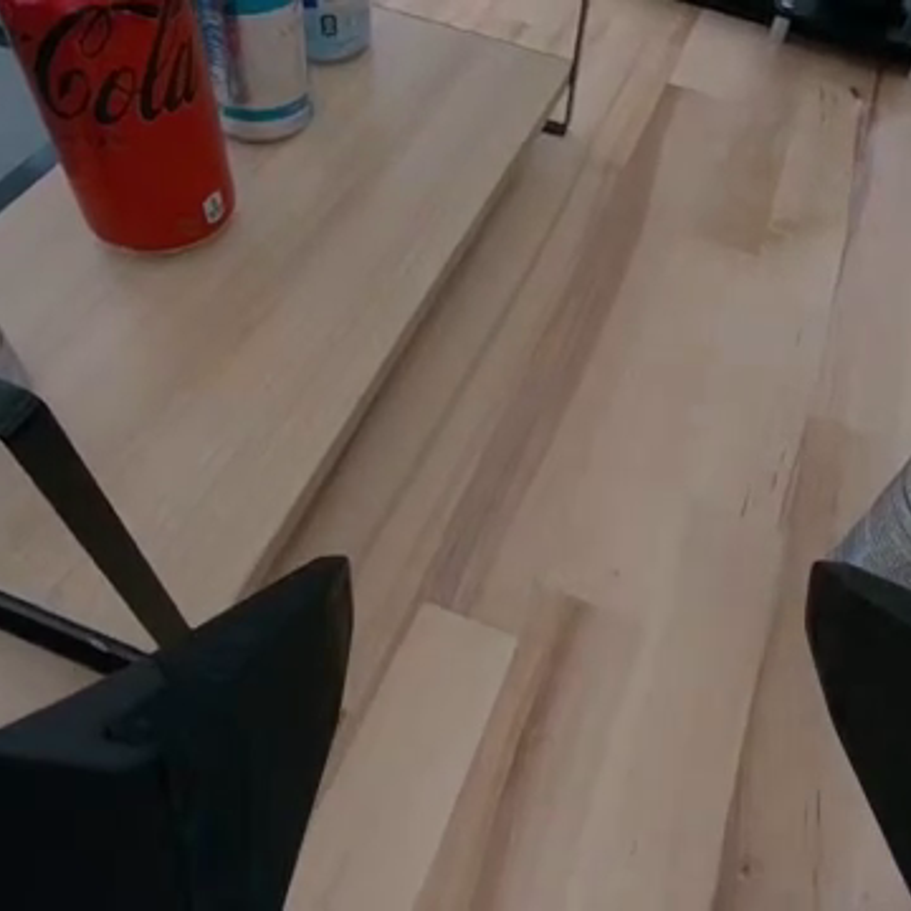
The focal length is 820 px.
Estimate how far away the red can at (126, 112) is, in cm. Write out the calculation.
Physical span ~ 6.1 cm
Endpoints: (54, 136), (208, 85)
Apparent span = sqrt((208 - 54)**2 + (136 - 85)**2) = 162 px
Distance from the camera = focal length * physical span / apparent span = 820 * 6.1 / 162 = 30.9 cm
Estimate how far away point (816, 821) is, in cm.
29.9
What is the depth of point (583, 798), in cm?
29.5
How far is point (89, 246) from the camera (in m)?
0.362
